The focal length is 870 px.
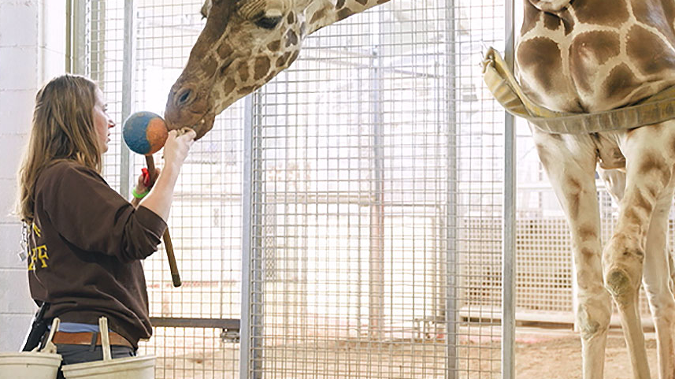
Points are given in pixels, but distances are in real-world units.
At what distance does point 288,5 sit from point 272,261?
1.88 meters

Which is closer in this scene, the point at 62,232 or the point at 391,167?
the point at 62,232

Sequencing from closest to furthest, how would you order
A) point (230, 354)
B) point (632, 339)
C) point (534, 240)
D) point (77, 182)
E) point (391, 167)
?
1. point (77, 182)
2. point (632, 339)
3. point (391, 167)
4. point (230, 354)
5. point (534, 240)

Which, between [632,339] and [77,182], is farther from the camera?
[632,339]

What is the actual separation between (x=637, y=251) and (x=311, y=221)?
11.0 ft

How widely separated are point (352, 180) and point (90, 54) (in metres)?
1.69

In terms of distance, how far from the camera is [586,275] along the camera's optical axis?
313cm

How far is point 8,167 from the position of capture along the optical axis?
14.7 feet

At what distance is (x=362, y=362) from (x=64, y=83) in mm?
2199

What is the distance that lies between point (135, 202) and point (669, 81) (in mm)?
2202

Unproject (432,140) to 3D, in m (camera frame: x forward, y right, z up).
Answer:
(4.76, 0.52, 0.27)

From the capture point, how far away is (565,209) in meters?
3.34

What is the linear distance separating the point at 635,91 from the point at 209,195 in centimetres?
256

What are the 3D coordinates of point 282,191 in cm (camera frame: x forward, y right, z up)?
(436, -27, -1)

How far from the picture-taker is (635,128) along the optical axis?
2.97 meters

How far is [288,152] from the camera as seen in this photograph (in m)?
4.60

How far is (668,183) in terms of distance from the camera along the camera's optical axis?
10.0ft

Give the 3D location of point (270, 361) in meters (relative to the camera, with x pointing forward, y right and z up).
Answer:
(4.31, -0.32, -0.84)

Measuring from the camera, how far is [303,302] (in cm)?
442

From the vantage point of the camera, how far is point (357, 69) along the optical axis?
4716mm

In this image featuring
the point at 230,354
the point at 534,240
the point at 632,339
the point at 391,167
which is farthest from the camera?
the point at 534,240

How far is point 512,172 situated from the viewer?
12.7 feet

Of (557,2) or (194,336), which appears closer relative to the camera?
(557,2)
